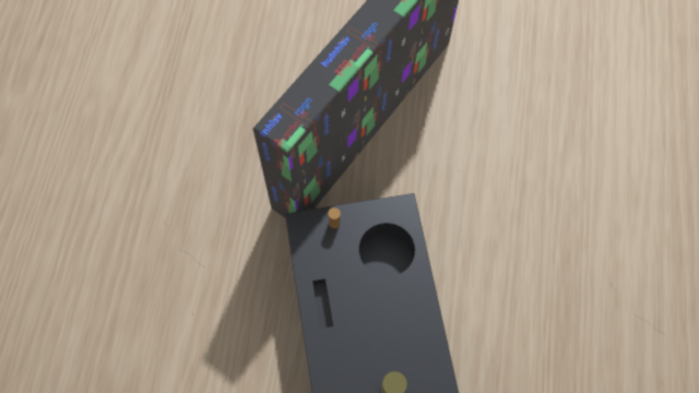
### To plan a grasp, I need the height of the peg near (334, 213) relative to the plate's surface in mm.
16

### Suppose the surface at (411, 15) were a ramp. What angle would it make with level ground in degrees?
89

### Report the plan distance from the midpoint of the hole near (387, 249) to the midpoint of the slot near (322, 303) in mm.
51

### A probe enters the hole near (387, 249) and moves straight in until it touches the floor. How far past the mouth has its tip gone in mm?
22

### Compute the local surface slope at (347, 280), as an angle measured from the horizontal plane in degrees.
0

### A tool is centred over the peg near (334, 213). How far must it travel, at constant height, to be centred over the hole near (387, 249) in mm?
36

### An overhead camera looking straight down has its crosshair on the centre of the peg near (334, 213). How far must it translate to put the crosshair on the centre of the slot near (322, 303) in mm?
51

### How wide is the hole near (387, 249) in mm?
34

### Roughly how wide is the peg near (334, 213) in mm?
7

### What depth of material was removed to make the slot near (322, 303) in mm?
10

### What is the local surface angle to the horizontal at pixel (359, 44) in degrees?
0

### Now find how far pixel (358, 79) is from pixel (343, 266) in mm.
112

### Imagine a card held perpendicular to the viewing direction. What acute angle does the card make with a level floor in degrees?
22

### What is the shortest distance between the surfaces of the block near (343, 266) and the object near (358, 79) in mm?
5

